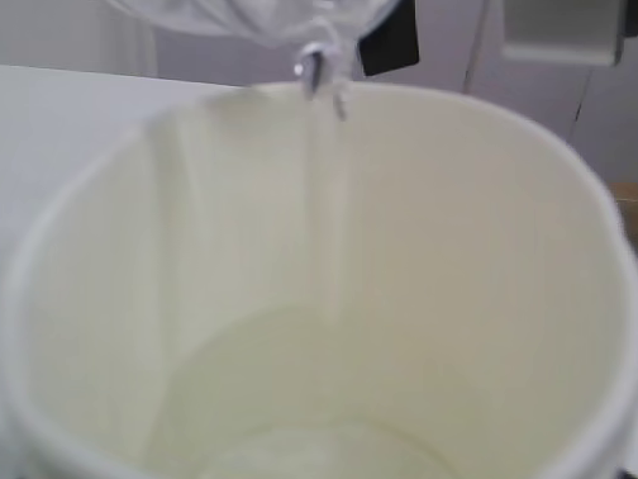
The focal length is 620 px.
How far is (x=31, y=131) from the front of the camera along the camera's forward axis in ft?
1.19

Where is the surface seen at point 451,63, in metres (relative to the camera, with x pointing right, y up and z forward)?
(0.351, 0.465, 1.664)

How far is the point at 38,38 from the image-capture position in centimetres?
92.1

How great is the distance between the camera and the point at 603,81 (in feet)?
5.54

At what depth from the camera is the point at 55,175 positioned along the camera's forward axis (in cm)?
32.2

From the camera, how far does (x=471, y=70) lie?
1660mm

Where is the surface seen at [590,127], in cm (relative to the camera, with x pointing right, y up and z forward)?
(75.8, 31.3, 176.1)

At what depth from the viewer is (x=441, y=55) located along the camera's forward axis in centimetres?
165.2

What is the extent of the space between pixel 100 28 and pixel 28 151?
0.84 m

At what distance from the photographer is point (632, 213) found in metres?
1.82

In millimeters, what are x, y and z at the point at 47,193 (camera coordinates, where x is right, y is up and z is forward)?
(-133, 23, 306)

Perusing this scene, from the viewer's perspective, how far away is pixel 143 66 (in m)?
1.31

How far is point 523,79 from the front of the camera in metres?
1.69

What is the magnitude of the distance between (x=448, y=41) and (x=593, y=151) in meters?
0.55
